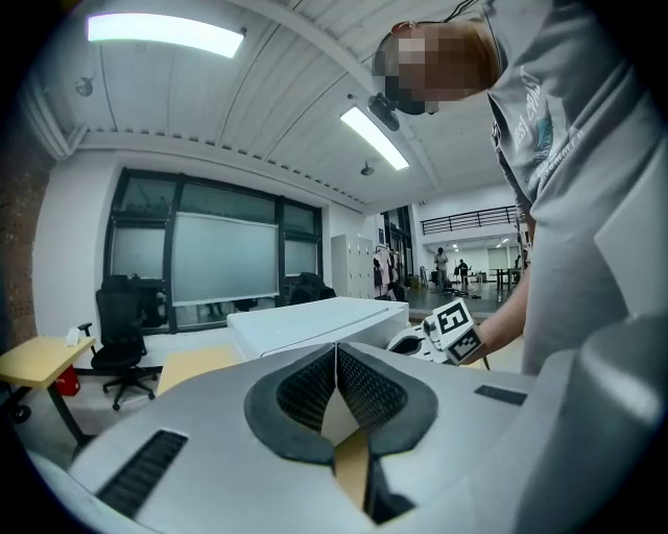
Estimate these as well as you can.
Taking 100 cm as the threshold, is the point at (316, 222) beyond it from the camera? yes
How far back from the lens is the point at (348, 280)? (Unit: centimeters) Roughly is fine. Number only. 281
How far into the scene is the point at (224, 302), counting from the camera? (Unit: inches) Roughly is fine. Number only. 82
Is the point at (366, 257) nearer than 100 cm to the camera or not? no
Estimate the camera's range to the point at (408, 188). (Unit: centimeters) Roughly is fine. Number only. 307
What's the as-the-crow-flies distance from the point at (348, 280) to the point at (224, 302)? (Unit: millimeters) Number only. 2058
